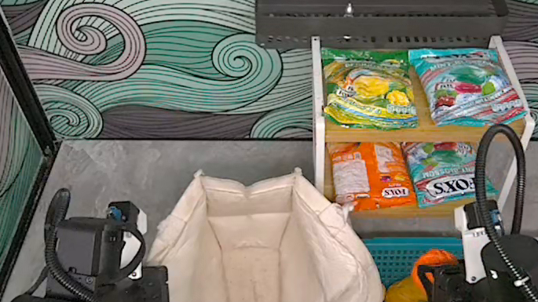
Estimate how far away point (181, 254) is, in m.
0.80
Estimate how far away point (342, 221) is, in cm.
78.8
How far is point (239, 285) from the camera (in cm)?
100.5
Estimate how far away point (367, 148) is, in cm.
95.4
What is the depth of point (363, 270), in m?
0.80
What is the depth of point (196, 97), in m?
1.21
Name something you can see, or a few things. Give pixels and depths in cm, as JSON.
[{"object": "orange Fox's candy bag", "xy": [370, 176], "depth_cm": 92.5}, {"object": "yellow-green candy bag", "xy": [364, 90], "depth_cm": 78.7}, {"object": "green-red candy bag", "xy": [462, 86], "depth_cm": 78.9}]
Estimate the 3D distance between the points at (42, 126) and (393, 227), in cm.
76.4
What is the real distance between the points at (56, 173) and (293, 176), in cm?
62.6
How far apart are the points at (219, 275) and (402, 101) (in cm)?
44.7
